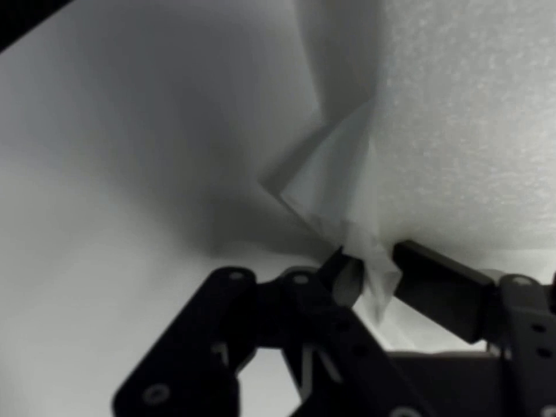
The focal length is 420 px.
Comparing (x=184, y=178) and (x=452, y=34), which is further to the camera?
(x=184, y=178)

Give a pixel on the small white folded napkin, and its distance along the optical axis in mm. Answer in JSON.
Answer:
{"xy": [328, 179], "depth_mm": 149}

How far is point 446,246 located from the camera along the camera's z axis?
6.15 inches

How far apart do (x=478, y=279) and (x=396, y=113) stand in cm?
6.0

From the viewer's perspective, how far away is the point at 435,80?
13.5 centimetres

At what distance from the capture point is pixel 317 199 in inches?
5.94

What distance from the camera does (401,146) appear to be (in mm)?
144

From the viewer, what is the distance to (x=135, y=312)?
171 mm

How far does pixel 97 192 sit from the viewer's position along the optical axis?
16.2cm

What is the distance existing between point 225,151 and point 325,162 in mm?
39

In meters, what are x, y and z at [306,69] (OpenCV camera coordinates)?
(0.011, -0.052, 0.158)

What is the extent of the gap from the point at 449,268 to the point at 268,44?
0.332ft

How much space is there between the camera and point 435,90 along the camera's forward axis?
13.6 centimetres

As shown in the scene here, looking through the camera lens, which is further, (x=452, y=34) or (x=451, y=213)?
(x=451, y=213)

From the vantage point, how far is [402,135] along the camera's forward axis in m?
0.142

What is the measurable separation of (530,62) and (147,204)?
14.0 cm

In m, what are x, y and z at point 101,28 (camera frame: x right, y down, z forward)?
(-0.062, -0.063, 0.152)

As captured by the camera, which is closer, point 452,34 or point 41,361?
point 452,34
